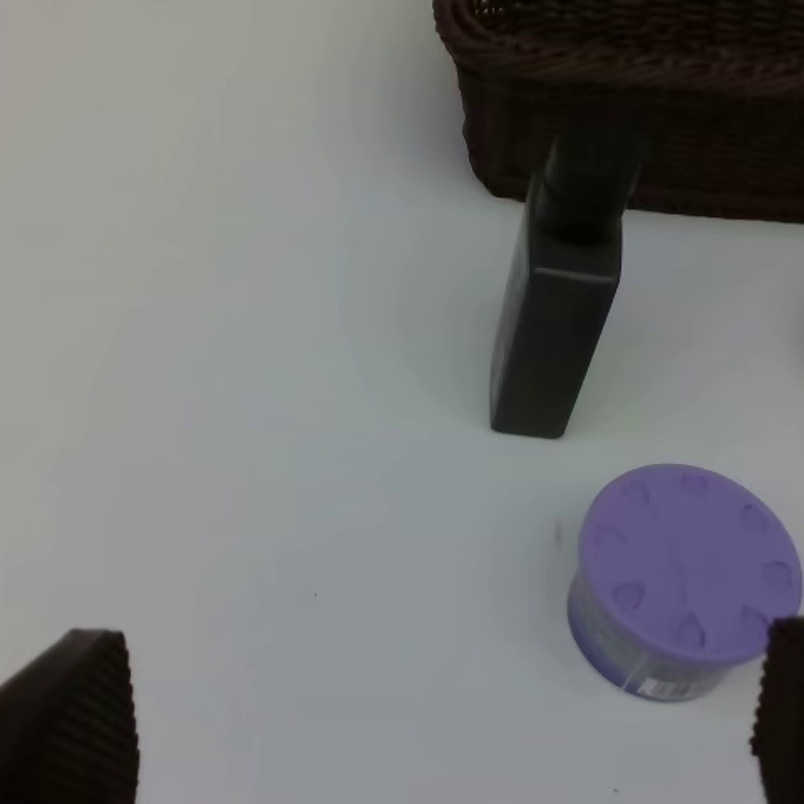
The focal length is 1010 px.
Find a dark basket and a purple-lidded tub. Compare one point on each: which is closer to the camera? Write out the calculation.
Dark basket: pixel (779, 109), depth: about 45.5 cm
Purple-lidded tub: pixel (689, 565), depth: about 34.9 cm
Compare the depths: 34.9 < 45.5
Closer to the camera: purple-lidded tub
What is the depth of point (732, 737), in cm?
37.0
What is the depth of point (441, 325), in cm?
47.8
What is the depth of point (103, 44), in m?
0.586
